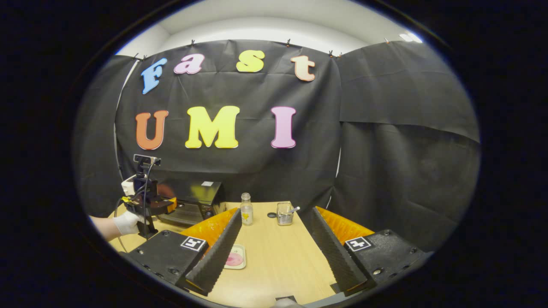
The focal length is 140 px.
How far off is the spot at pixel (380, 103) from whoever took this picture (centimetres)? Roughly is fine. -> 56 centimetres
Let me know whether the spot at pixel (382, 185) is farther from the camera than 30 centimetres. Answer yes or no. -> yes
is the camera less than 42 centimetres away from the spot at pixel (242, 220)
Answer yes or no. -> no
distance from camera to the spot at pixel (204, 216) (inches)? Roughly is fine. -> 18 inches
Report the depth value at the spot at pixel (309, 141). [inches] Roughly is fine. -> 36 inches
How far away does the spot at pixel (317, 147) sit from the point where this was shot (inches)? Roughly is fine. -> 36 inches
